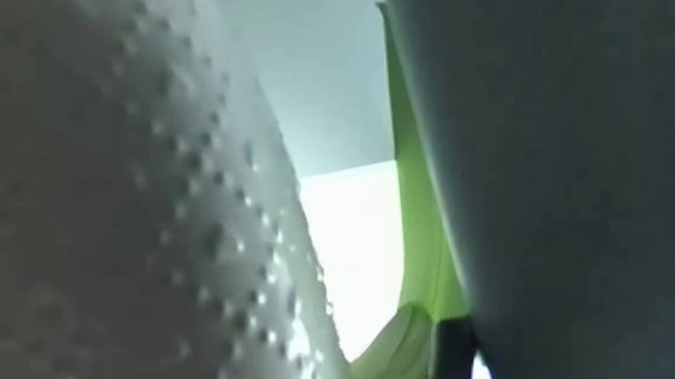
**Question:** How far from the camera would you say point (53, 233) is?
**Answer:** 156 millimeters.

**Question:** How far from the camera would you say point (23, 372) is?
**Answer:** 155 millimeters.

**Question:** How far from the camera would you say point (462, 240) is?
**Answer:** 138 millimeters.

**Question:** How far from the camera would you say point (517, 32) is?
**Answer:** 112 millimeters.

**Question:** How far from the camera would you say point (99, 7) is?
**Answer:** 164 millimeters.

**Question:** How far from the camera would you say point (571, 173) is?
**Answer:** 116 millimeters.

